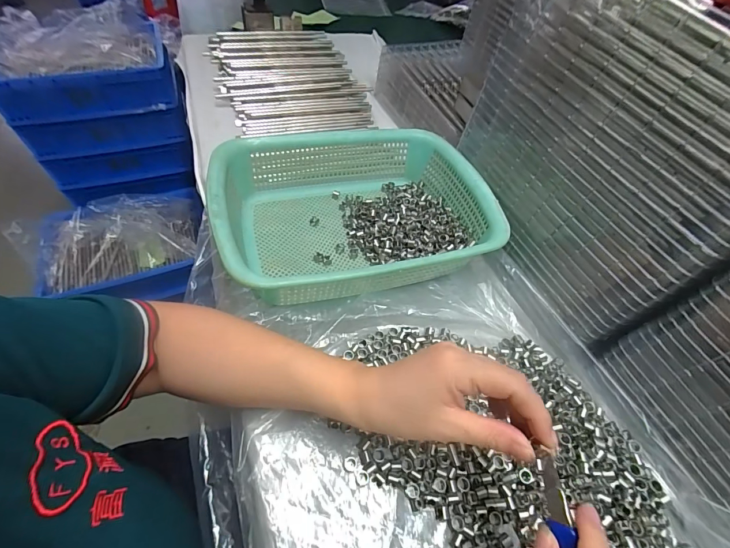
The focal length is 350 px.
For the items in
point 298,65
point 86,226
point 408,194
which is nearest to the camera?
point 408,194

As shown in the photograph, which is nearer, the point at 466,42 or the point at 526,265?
the point at 526,265

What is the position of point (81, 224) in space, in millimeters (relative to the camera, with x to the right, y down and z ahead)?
(-733, -127, 906)

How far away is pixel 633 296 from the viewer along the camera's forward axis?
29.4 centimetres

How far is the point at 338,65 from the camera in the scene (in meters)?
0.675

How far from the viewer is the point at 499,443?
0.712 ft

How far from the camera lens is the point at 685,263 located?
0.257 meters

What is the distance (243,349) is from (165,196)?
3.116 feet

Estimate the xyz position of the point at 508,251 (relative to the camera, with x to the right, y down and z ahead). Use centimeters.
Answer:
(16.7, -2.6, 40.6)

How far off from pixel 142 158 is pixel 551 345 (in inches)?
46.23

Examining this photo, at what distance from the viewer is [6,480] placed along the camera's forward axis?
170 millimetres

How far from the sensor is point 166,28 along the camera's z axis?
5.316 ft

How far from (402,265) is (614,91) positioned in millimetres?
211

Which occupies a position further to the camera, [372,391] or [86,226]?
[86,226]

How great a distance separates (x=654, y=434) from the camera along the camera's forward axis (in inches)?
11.81

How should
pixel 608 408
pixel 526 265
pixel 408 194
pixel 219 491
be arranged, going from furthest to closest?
pixel 408 194 → pixel 526 265 → pixel 608 408 → pixel 219 491

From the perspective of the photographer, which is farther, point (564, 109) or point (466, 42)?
point (466, 42)

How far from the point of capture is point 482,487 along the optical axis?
11.16 inches

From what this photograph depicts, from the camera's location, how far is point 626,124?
268 millimetres

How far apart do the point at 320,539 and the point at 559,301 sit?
0.303 metres

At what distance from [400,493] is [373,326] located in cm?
15.1

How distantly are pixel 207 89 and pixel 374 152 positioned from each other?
0.360 m

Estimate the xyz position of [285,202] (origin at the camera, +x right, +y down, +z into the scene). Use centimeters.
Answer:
(-10.5, -9.3, 46.0)
